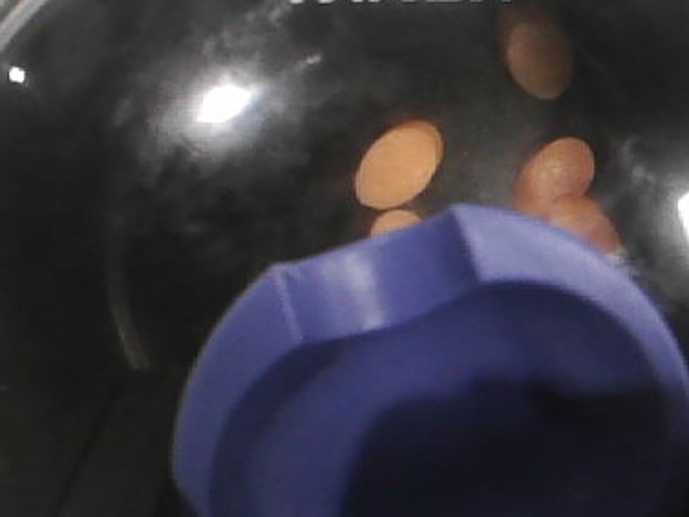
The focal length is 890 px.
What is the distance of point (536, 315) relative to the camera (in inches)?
3.39

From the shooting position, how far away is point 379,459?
92 millimetres

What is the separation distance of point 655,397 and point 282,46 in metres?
0.093

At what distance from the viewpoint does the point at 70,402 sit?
158 millimetres

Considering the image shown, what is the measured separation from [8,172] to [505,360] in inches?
3.68

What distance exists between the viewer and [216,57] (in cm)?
15.4

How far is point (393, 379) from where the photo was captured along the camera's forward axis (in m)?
0.089

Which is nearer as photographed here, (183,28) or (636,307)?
(636,307)

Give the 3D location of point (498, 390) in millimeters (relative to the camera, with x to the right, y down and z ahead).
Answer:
(16, 13, 91)

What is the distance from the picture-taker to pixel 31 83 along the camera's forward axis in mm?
145

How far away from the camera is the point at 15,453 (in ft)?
0.488

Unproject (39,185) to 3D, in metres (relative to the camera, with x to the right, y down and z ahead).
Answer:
(-0.049, -0.012, 0.152)

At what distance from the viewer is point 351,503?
93mm

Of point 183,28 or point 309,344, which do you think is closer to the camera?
point 309,344

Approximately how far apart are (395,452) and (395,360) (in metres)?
0.011

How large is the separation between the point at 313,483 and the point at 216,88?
0.085 m

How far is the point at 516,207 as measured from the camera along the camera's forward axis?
0.535 ft

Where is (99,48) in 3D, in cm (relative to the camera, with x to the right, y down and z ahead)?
(-3.9, -3.4, 14.8)

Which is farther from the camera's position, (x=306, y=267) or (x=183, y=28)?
(x=183, y=28)

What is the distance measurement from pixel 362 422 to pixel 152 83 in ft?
0.281
